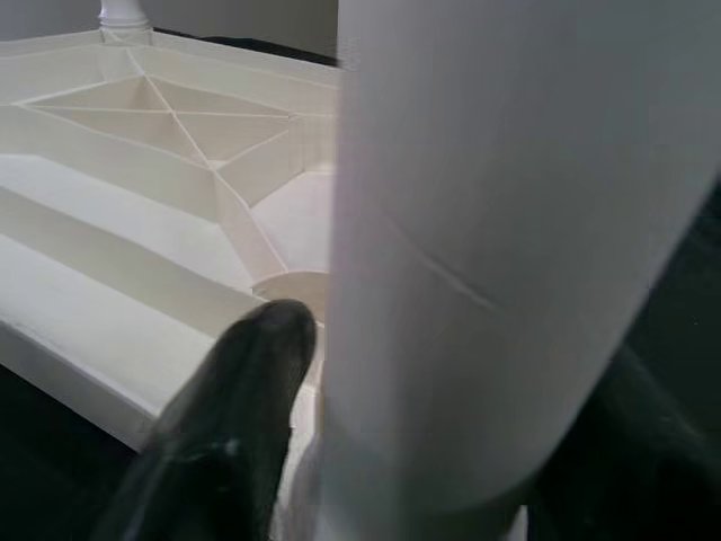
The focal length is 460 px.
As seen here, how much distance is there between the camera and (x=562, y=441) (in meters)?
0.06

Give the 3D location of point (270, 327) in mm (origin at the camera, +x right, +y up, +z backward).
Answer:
(-15, -10, -77)

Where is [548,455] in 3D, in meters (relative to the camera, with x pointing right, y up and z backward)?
(0.025, -0.025, -0.061)

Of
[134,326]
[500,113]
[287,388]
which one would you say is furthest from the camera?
[134,326]

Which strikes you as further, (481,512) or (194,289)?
(194,289)

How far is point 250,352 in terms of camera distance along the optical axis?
0.07 meters

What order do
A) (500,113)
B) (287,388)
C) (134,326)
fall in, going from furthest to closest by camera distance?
1. (134,326)
2. (287,388)
3. (500,113)

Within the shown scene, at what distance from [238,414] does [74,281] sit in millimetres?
119

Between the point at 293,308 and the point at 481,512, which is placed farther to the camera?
the point at 293,308

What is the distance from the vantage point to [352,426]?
63 millimetres

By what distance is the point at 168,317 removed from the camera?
0.14 m

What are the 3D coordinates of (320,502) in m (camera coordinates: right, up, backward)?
(-0.006, -0.039, -0.076)

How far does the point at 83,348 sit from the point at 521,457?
0.386 feet

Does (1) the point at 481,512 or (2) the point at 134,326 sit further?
(2) the point at 134,326

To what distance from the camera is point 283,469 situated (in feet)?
0.23

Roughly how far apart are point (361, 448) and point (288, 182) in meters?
0.21

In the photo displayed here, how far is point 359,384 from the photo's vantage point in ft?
0.20

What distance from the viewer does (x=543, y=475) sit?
63mm

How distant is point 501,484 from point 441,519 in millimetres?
10

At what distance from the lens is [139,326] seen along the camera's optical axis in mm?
136

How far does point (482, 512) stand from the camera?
0.06 metres

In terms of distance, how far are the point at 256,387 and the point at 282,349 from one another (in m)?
0.01
